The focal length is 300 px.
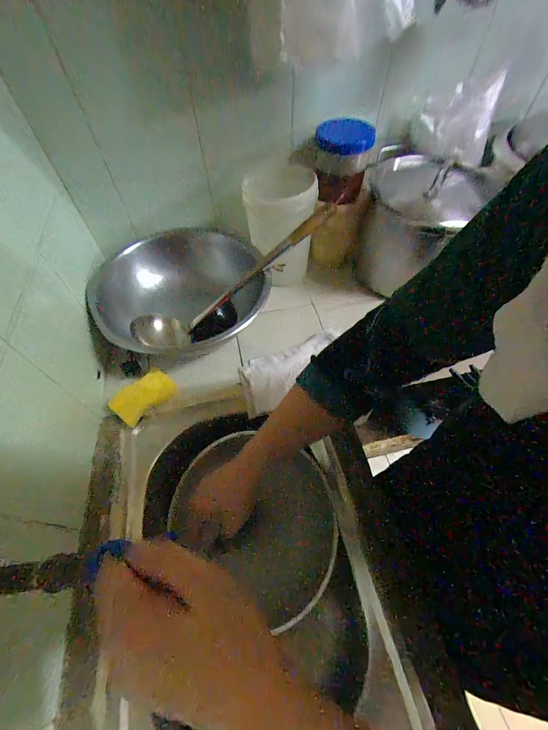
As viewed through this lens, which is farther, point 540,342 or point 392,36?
point 392,36

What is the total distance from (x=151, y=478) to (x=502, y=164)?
3.285ft

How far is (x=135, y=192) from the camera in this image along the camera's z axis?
65.9cm

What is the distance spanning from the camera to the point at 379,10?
1.187 feet

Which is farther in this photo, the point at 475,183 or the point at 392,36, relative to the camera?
the point at 475,183

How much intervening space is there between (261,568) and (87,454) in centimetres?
35.8

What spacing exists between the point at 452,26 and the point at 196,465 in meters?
0.908

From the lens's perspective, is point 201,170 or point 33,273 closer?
point 33,273

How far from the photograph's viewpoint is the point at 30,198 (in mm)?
596

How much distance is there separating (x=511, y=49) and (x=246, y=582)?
3.298 feet

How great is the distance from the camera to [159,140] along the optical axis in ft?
1.998

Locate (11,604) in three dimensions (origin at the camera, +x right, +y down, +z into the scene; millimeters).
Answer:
(-325, 296, 371)

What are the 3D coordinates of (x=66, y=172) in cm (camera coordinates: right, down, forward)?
(-41.4, -38.4, 59.9)

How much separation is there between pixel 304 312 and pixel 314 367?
1.028ft

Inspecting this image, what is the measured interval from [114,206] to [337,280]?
53.6 cm

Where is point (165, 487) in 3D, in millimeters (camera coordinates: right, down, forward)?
(-190, 215, 528)

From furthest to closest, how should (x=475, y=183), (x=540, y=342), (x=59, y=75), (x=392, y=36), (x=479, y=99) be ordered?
(x=475, y=183), (x=479, y=99), (x=59, y=75), (x=392, y=36), (x=540, y=342)

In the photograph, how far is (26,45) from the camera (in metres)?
0.466

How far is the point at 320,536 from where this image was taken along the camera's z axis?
0.478 meters

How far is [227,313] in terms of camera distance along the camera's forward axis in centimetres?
60.5

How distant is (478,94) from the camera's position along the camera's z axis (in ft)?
1.920

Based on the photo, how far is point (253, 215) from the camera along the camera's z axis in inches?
24.47

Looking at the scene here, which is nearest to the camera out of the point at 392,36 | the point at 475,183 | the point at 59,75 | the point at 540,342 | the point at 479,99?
the point at 540,342
